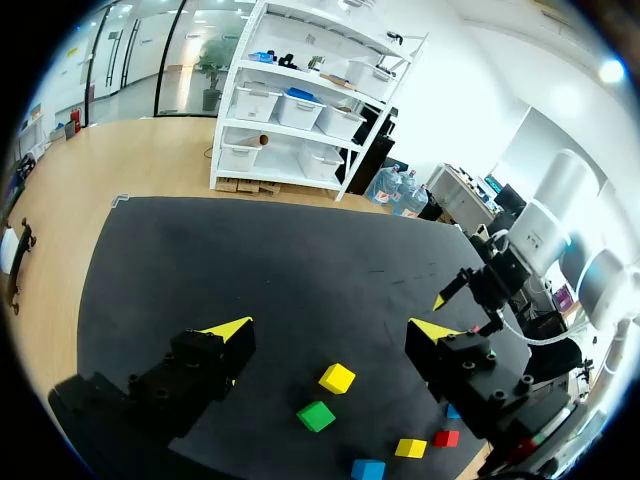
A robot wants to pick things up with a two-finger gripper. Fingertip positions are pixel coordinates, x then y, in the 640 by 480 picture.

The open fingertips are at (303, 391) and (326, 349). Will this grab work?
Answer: No

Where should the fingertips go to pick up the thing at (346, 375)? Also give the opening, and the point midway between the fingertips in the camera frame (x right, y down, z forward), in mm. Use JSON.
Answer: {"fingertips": [[317, 368], [349, 390]], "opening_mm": 54, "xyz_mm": [5, 178, 235]}

